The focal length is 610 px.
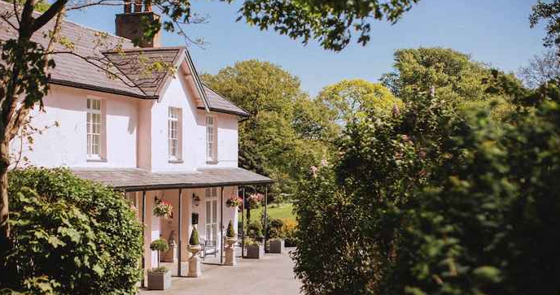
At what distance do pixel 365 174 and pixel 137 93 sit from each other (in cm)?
1453

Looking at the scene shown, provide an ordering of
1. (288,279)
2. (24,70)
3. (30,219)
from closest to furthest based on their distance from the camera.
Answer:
(24,70), (30,219), (288,279)

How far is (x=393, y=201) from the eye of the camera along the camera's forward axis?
9.61 m

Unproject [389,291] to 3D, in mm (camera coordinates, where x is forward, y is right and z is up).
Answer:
(5683, 1022, -1345)

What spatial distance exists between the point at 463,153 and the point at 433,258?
15.9 ft

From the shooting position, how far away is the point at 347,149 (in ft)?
33.7

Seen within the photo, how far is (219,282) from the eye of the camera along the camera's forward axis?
21.7m

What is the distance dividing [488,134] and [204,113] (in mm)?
24877

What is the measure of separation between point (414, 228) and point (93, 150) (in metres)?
18.6

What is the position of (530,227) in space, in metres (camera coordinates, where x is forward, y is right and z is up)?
(4.09, 1.68, -0.54)

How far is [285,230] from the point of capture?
34.1 meters

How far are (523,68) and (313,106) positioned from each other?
16.9 meters

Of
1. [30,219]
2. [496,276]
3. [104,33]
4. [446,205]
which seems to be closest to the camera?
[496,276]

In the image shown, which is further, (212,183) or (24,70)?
(212,183)

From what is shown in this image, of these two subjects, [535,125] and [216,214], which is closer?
[535,125]

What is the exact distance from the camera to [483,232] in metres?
4.37

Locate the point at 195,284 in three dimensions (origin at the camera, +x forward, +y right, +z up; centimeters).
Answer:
(2116, -293, -478)

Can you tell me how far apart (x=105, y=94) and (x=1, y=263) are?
1064cm

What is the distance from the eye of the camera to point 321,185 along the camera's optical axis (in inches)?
460

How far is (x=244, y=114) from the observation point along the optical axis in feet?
106

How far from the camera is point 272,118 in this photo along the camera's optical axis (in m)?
47.1

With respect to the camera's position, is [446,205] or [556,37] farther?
[556,37]

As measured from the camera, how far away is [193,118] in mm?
26504
